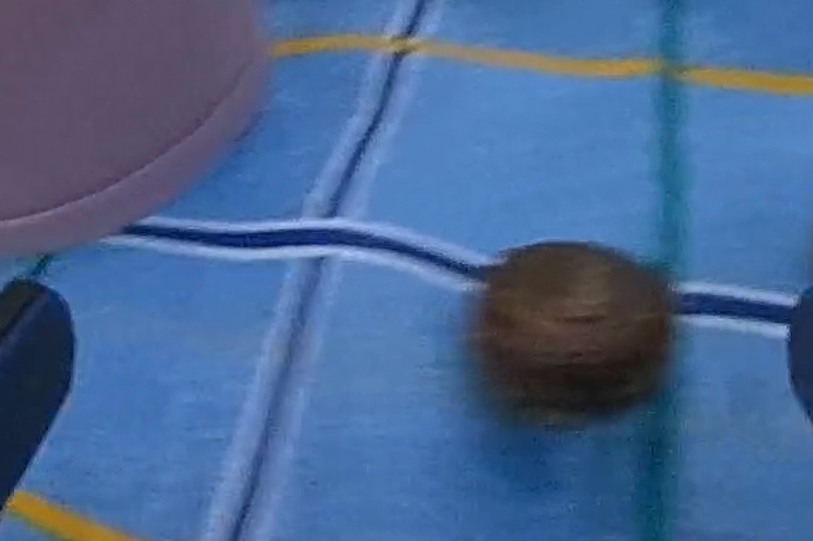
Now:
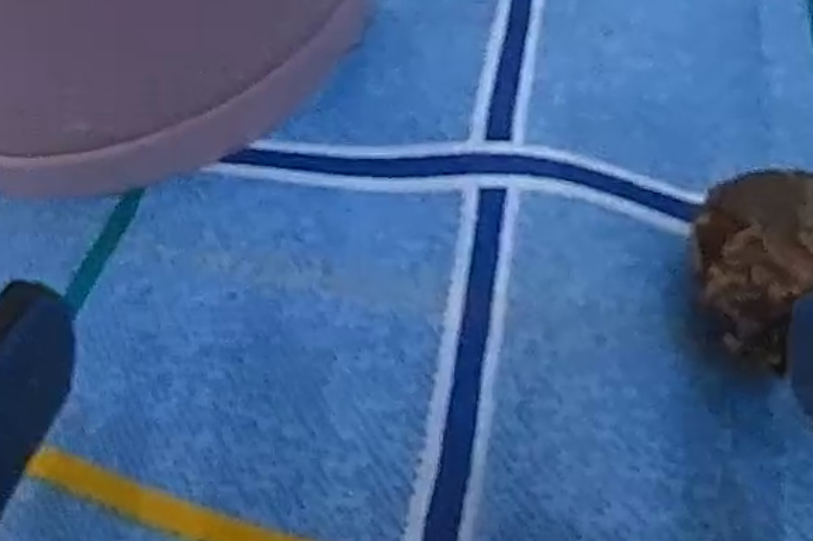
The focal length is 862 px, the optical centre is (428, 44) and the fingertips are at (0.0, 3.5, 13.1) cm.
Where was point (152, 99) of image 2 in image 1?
[63, 176]
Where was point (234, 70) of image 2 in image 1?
[130, 154]
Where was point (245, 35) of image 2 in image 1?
[131, 126]
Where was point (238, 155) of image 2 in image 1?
[130, 227]
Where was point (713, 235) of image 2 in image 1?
[494, 300]
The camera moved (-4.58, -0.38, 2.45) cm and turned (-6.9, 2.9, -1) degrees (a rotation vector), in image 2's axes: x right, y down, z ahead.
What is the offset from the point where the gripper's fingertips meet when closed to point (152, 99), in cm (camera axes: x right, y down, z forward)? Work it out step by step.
In image 1: (63, 176)
Lens distortion: too large to triangulate
Depth ~ 16.9 cm
Right of the camera ~ -5.6 cm
Down from the camera ~ 1.1 cm
Offset = (right, down, depth) - fingertips = (-5.6, 1.1, 16.9) - (0.0, 3.5, 13.1) = (-5.6, -2.4, 3.8) cm
Would closing now pinch that exact spot? no
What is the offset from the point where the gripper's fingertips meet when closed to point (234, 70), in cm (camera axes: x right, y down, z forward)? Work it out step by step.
In image 1: (130, 154)
Lens distortion: too large to triangulate
Depth ~ 17.7 cm
Right of the camera = (x - centre x) * depth / focal length = (234 - 428) * 17.7 / 862 = -4.0 cm
Down from the camera = (y - centre y) * depth / focal length = (70 - 44) * 17.7 / 862 = 0.5 cm
Offset = (right, down, depth) - fingertips = (-4.0, 0.5, 17.7) - (0.0, 3.5, 13.1) = (-4.0, -3.0, 4.6) cm
Would closing now pinch that exact spot? no
